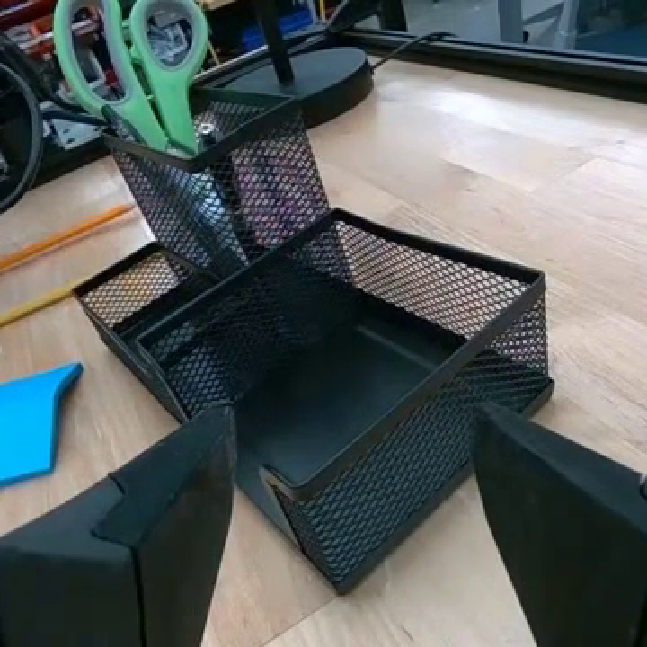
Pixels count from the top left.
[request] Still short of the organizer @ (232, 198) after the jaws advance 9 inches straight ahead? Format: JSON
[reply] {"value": false}
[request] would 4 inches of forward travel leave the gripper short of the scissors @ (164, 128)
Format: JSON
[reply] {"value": true}
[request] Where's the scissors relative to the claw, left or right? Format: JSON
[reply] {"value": "left"}
